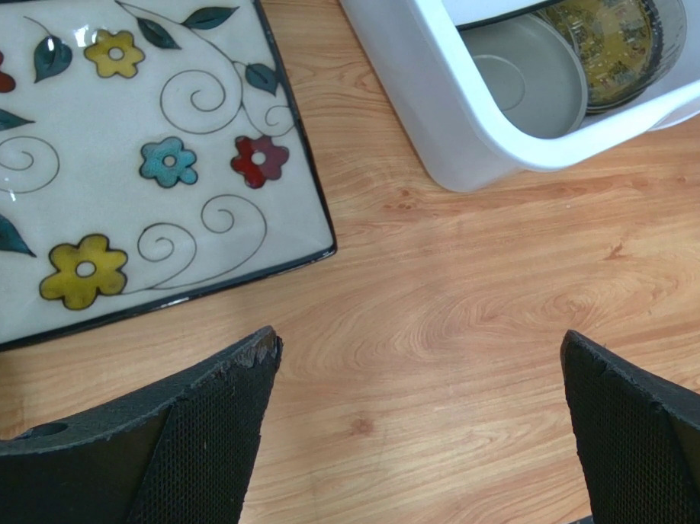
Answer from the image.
A vertical line starts at the photo's centre and slides sideways. To cross the flowered square plate at (127, 193) before reaching a side edge, which way should it slide, right or left? Answer: Left
Sliding the small grey plate at (527, 62) straight sideways out of the frame, which way is the longer trip, left or right? Answer: Left
